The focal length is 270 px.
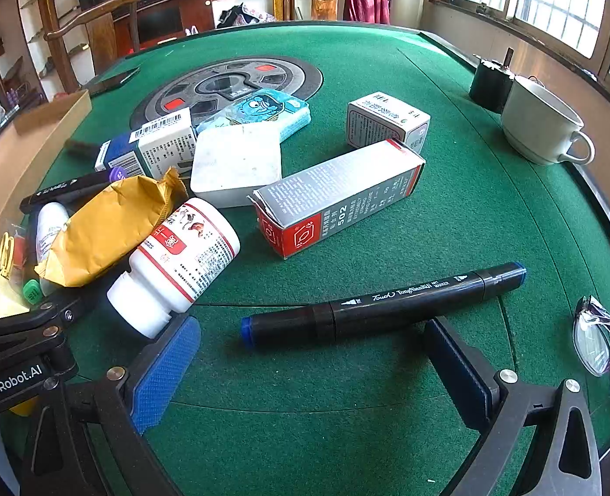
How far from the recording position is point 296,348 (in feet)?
0.354

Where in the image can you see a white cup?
(542, 126)

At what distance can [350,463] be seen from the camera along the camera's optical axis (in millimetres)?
80

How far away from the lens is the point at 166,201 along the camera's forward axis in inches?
4.17

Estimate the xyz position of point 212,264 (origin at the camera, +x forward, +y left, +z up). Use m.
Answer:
(0.105, 0.038, -0.007)

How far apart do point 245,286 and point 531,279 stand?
16.3cm

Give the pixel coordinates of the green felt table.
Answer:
(358, 440)

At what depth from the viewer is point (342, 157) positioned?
0.432 ft

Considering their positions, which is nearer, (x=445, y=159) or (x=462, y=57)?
(x=445, y=159)

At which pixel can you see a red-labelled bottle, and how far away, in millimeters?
[180, 261], 96 millimeters

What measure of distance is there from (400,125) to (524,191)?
124 millimetres

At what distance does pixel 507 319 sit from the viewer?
0.108 meters

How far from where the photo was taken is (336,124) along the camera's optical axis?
197 millimetres

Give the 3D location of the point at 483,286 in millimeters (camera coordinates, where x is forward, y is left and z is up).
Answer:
(105, -83, -18)

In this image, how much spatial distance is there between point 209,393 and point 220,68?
366 mm

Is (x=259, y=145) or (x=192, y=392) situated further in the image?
(x=259, y=145)

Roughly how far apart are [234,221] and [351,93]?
184 mm

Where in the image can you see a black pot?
(490, 82)

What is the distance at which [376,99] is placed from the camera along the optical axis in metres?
0.156

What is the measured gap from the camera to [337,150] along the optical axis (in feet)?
0.586

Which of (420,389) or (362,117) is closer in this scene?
(420,389)

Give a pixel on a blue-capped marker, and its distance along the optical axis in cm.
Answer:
(384,304), 10.3 cm
